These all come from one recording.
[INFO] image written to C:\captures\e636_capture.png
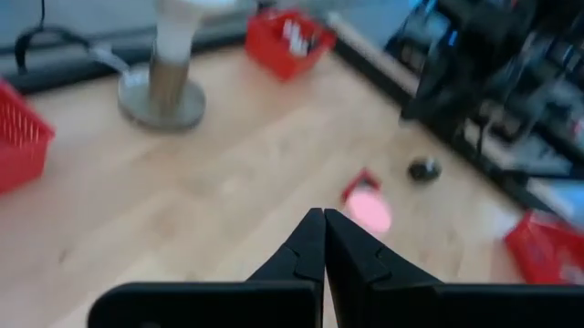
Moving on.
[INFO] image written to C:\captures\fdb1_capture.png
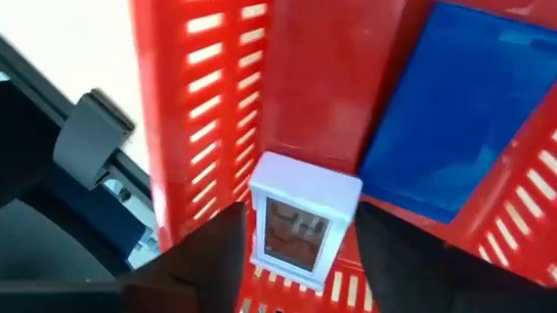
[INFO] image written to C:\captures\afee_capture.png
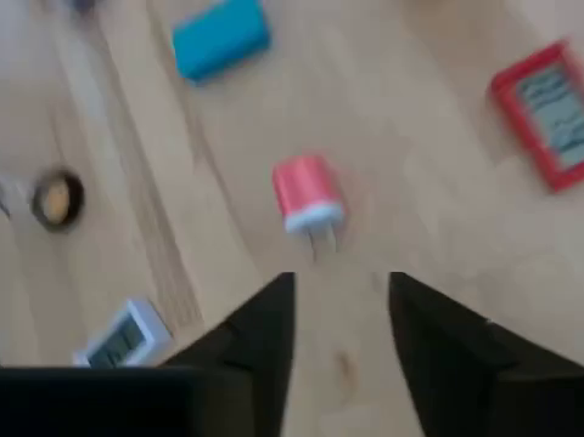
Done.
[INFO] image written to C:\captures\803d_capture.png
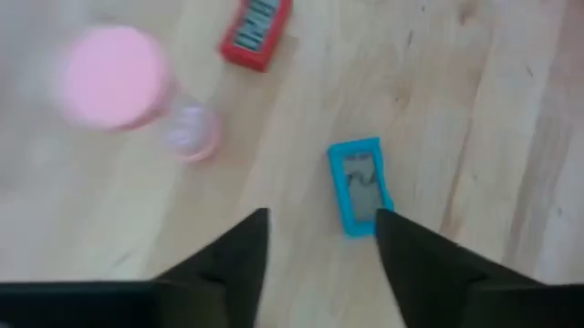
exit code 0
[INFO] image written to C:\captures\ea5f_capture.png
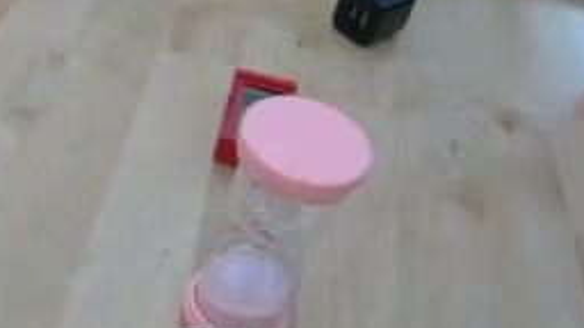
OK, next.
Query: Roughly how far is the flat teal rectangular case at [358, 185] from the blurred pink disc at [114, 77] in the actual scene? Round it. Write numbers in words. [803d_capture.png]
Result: Six inches
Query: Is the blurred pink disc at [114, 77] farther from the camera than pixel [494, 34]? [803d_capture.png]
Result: No
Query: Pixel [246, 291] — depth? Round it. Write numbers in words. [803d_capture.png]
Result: Three inches
